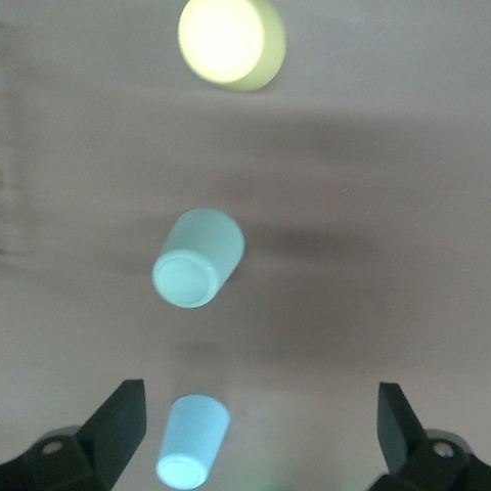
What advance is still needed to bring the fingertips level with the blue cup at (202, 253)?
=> 6.7 inches.
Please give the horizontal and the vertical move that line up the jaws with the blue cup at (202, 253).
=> Left 2.5 inches and up 1.4 inches.
